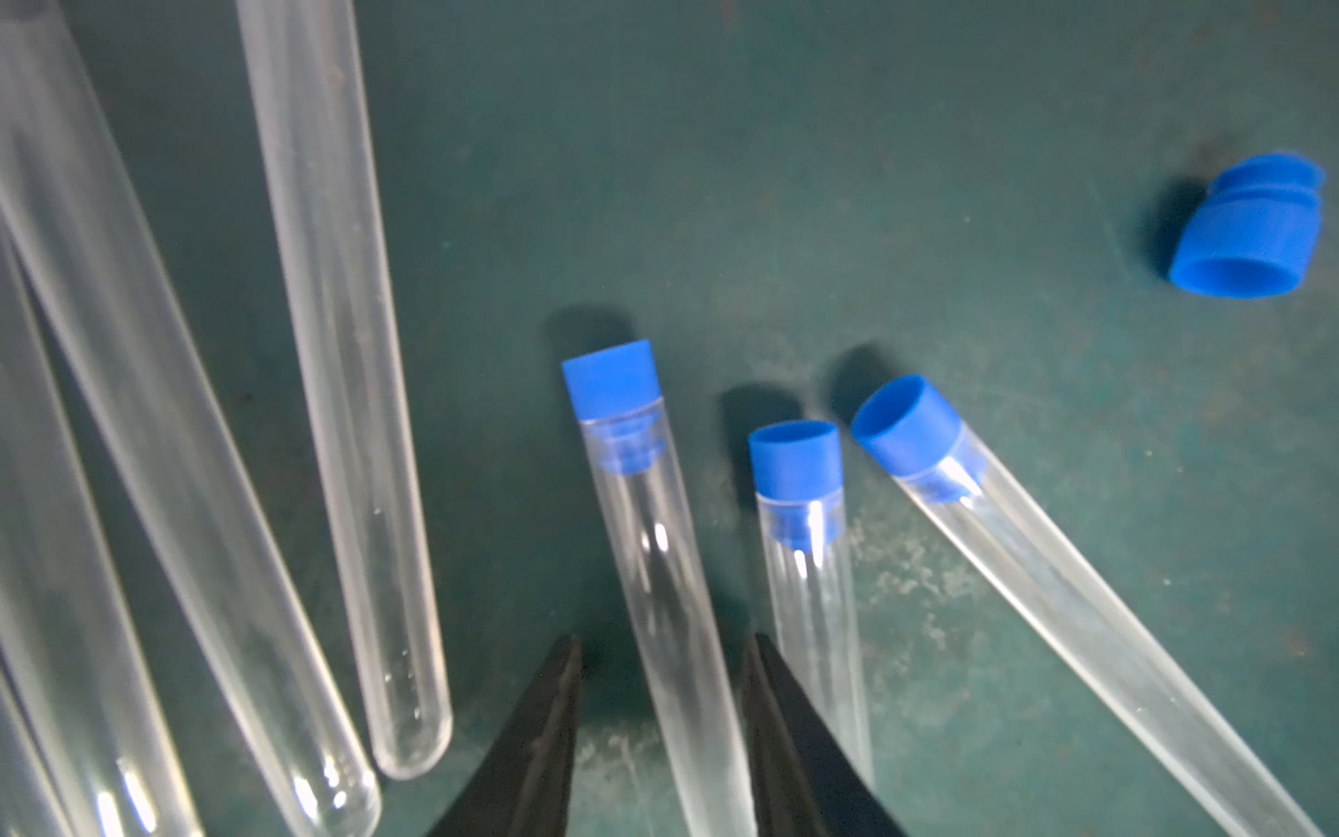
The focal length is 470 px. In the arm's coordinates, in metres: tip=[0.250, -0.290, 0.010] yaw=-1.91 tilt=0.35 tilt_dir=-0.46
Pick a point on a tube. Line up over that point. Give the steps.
Tube: pixel (653, 552)
Spot straight below the gripper: (664, 673)
Offset right in the picture ≈ -0.003 m
Offset up in the picture ≈ 0.026 m
Picture right, in the arm's axes = (cos(yaw), sin(yaw)) = (cos(-1.91), sin(-1.91)) = (-0.333, -0.943)
Picture up, in the arm's axes = (-sin(yaw), cos(yaw)) = (0.943, -0.333)
Move = offset right × picture right + offset up × picture up = -0.003 × (-0.333, -0.943) + 0.026 × (0.943, -0.333) = (0.026, -0.006) m
Goal = tip + move = (0.250, -0.290) + (0.026, -0.006) = (0.276, -0.296) m
Length of the move = √(0.026² + (-0.006)²) = 0.027 m
Lined up already (within 0.02 m)? 0.027 ≥ 0.02, so no
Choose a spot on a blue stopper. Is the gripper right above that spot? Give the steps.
Blue stopper: pixel (611, 381)
Spot straight below the gripper: (664, 673)
Offset right in the picture ≈ -0.009 m
Offset up in the picture ≈ 0.056 m
Picture right, in the arm's axes = (cos(yaw), sin(yaw)) = (cos(-1.91), sin(-1.91)) = (-0.333, -0.943)
Picture up, in the arm's axes = (-sin(yaw), cos(yaw)) = (0.943, -0.333)
Move = offset right × picture right + offset up × picture up = -0.009 × (-0.333, -0.943) + 0.056 × (0.943, -0.333) = (0.056, -0.010) m
Goal = tip + move = (0.250, -0.290) + (0.056, -0.010) = (0.306, -0.300) m
Length of the move = √(0.056² + (-0.010)²) = 0.057 m
Lined up (within 0.02 m)? 0.057 ≥ 0.02, so no
